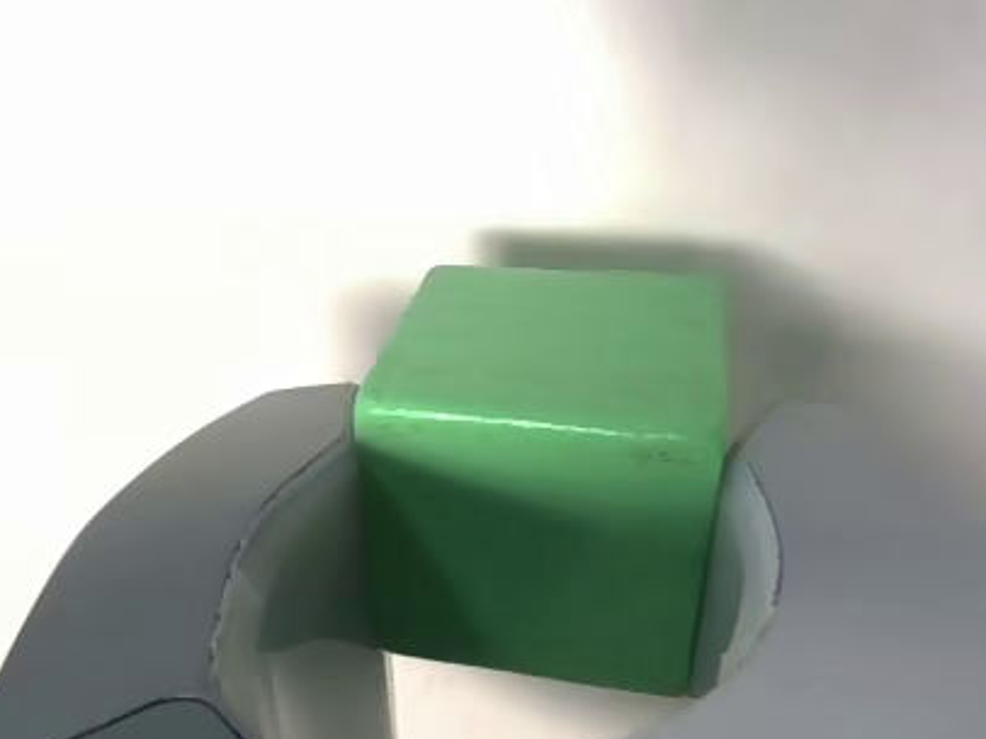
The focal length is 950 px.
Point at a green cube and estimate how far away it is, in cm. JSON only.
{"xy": [552, 470], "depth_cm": 9.9}
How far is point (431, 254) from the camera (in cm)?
16.2
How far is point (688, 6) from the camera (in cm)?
13.1
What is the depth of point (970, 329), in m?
0.145
